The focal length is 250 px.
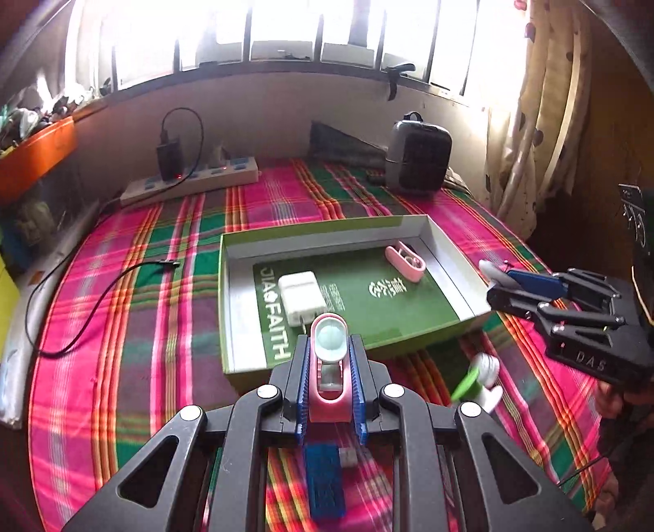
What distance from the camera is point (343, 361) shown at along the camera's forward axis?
0.106 metres

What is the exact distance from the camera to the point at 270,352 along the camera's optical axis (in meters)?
0.190

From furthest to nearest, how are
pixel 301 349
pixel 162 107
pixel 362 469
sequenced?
pixel 162 107, pixel 362 469, pixel 301 349

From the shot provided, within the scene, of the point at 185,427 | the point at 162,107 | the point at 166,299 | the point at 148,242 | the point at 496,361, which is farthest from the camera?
the point at 162,107

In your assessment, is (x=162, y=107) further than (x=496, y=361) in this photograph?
Yes

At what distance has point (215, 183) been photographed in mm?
374

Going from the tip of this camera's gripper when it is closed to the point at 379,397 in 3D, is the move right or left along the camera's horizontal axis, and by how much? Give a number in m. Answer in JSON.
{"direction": "right", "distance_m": 0.017}

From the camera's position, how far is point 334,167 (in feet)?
1.576

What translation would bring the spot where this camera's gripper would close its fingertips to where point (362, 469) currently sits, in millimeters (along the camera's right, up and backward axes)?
(24, -94, -3)

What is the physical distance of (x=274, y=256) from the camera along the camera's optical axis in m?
0.265

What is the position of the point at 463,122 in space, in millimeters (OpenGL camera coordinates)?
(386, 438, -534)

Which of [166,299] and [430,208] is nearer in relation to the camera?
[166,299]

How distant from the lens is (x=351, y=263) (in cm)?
27.0

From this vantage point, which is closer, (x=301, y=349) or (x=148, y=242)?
(x=301, y=349)

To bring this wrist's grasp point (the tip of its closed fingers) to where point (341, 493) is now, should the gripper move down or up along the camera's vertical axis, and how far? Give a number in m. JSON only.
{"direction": "down", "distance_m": 0.096}

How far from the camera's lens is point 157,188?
337 millimetres

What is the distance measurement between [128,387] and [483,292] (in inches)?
13.43

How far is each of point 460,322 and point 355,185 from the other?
32.1 cm

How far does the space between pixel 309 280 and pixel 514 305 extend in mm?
167

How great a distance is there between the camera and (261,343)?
0.639 feet

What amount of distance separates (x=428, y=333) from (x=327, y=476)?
125mm

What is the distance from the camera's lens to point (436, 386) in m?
0.180

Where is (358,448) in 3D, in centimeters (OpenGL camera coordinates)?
(2.2, -11.7, -14.4)

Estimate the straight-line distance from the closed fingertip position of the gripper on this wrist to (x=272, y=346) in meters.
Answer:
0.079

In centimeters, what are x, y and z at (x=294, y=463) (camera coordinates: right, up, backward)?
(-2.1, -12.3, -13.4)

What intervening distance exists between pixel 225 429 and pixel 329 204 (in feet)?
1.088

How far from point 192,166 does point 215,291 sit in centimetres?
30.6
